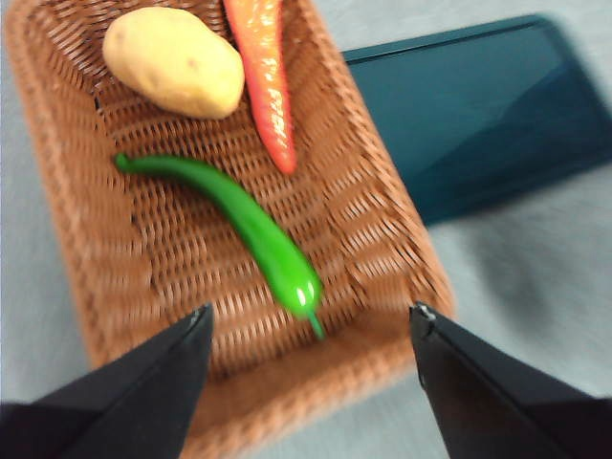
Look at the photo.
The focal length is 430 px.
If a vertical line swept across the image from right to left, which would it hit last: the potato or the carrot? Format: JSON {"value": "the potato"}
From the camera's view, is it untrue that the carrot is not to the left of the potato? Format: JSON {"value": "no"}
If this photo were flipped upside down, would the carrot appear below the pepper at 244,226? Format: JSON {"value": "yes"}
